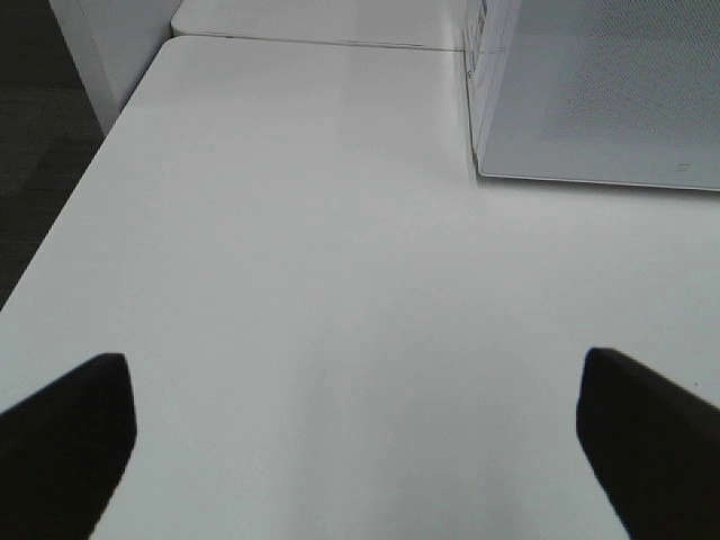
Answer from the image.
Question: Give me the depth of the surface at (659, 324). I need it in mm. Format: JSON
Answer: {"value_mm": 387}

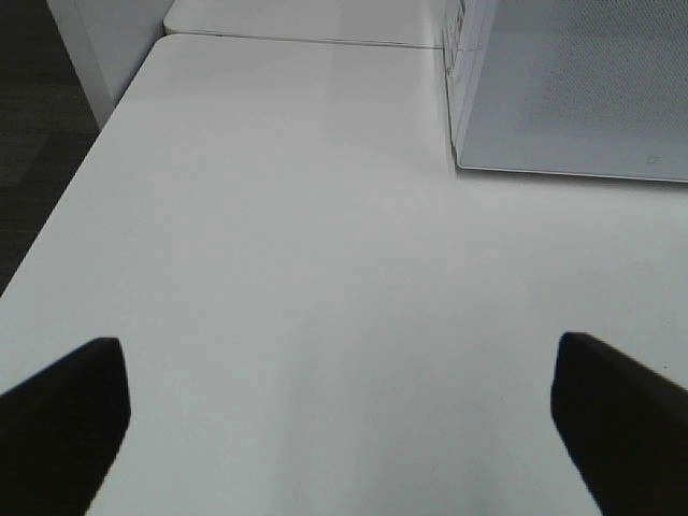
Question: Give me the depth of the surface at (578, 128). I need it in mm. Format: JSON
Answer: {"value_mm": 456}

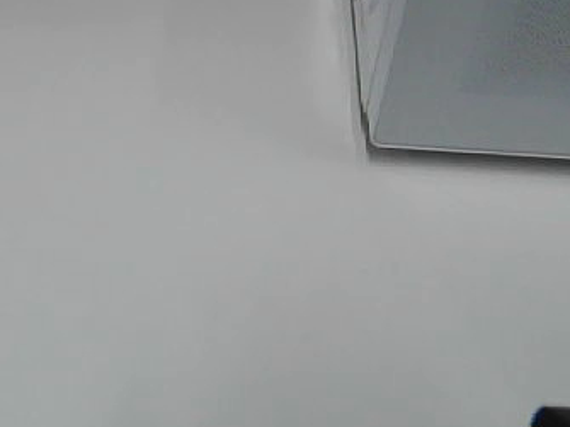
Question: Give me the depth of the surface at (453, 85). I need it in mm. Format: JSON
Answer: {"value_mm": 477}

